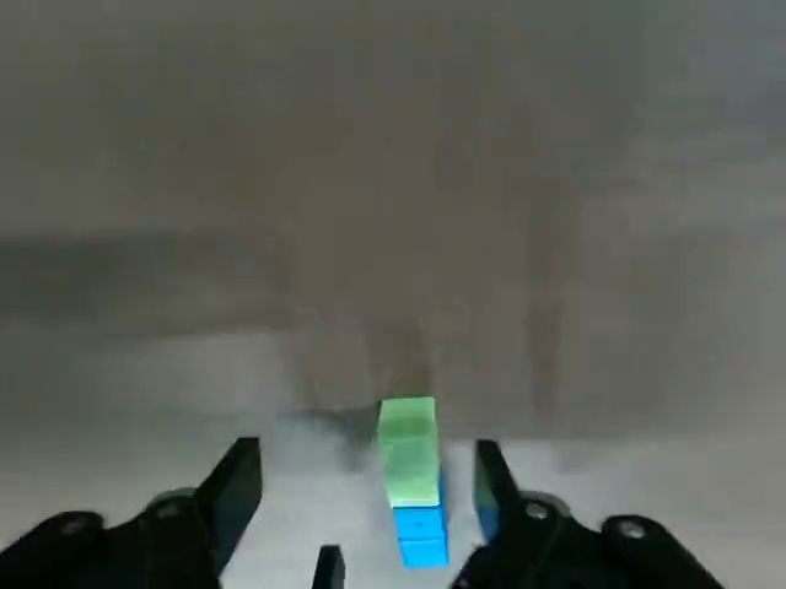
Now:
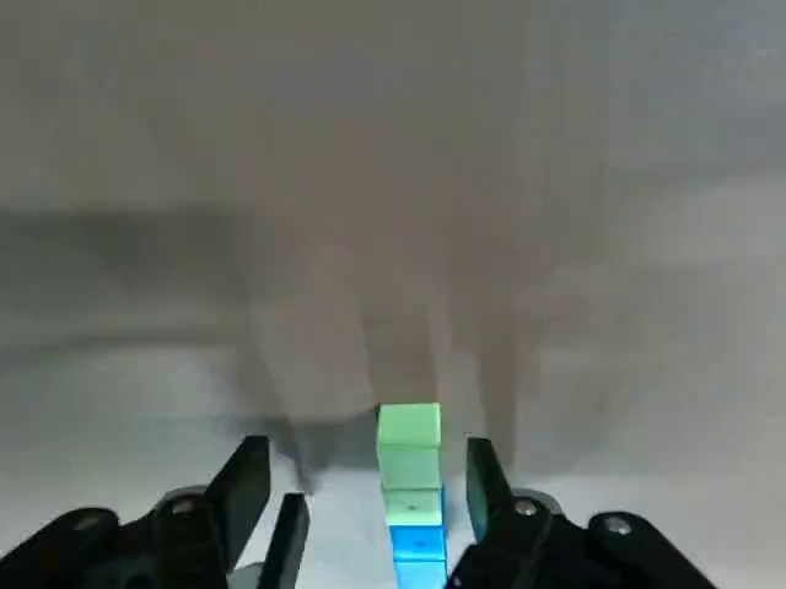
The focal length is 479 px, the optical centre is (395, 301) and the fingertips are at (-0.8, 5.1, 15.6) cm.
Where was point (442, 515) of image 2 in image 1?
[440, 497]
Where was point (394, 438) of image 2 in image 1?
[394, 429]
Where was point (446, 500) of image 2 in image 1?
[445, 482]
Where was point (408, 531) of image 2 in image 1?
[408, 512]
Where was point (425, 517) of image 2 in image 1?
[424, 498]
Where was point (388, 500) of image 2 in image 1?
[390, 480]
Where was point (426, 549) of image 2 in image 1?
[426, 528]
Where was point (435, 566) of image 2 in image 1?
[434, 543]
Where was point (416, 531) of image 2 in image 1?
[416, 512]
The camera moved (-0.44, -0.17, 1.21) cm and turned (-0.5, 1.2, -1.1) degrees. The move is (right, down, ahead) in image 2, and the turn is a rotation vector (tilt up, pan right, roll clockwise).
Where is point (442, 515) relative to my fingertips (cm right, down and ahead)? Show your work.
Same point in image 1: (440, 497)
Lens distortion: small, but the point shifts too little to triangulate reliably
Depth ≈ 16.1 cm
Right of the camera = (x - centre x) × depth / focal length = (442 - 395) × 16.1 / 479 = 1.6 cm
Down from the camera = (y - centre y) × depth / focal length = (515 - 301) × 16.1 / 479 = 7.2 cm
Offset = (right, down, depth) - fingertips = (1.6, 7.2, 16.1) - (-0.8, 5.1, 15.6) = (2.4, 2.1, 0.5) cm
If I closed now, would that point be between the fingertips? no
